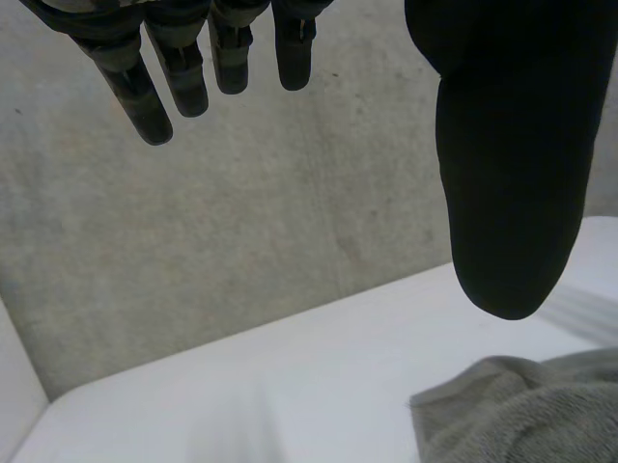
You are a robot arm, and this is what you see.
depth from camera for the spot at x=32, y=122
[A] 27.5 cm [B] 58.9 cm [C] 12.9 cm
B
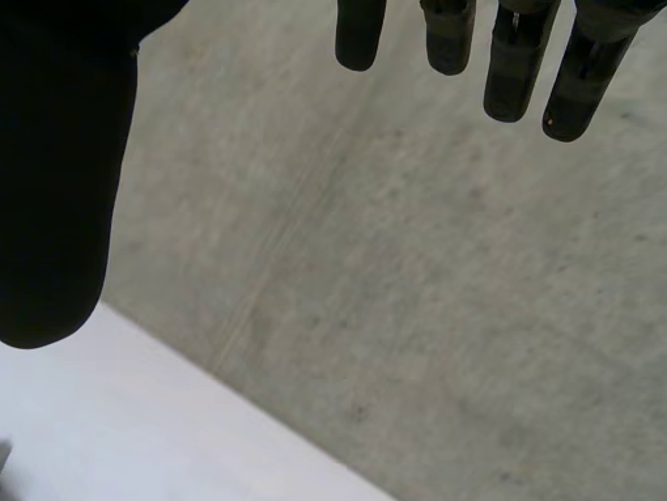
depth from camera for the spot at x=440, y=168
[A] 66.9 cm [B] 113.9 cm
A
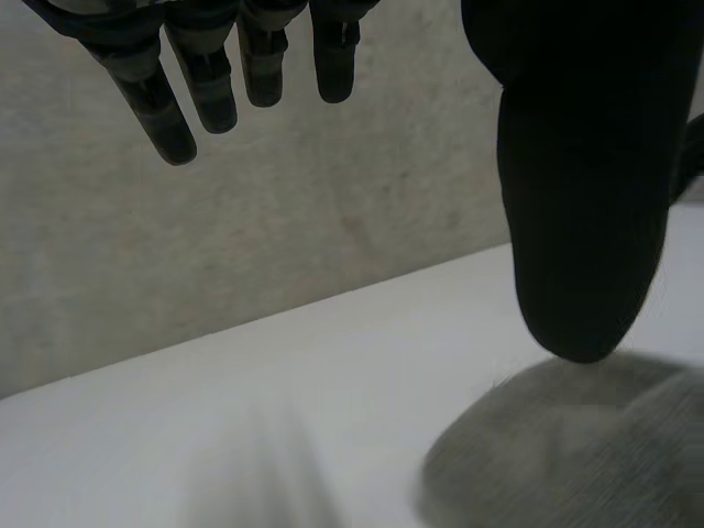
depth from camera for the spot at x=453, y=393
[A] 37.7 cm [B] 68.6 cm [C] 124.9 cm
A
